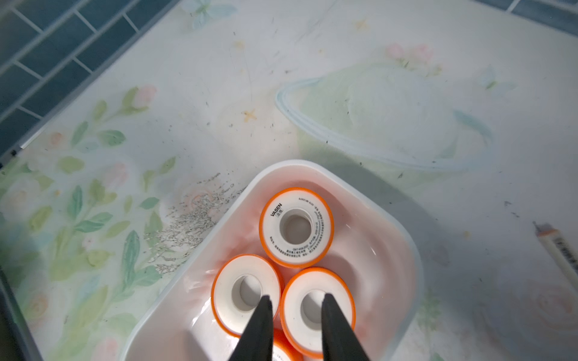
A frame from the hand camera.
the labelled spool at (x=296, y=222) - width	2.8 inches.
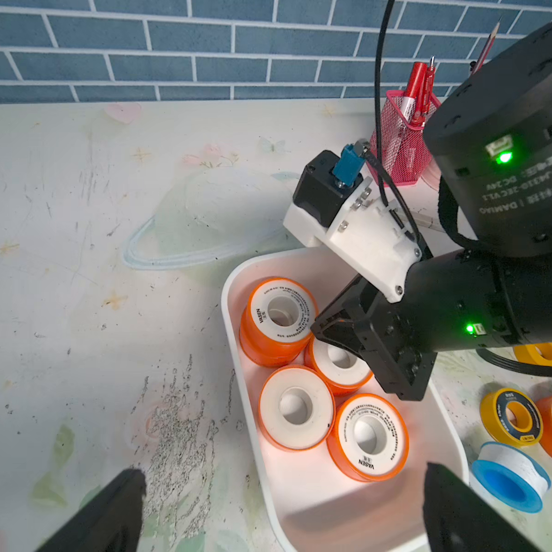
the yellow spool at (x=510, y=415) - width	2.4 inches.
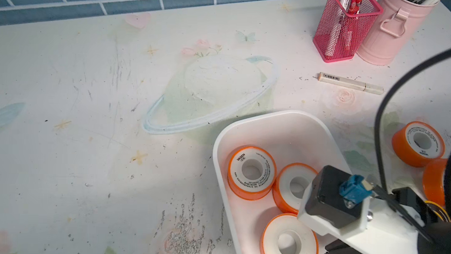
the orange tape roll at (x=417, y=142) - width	3.1 inches.
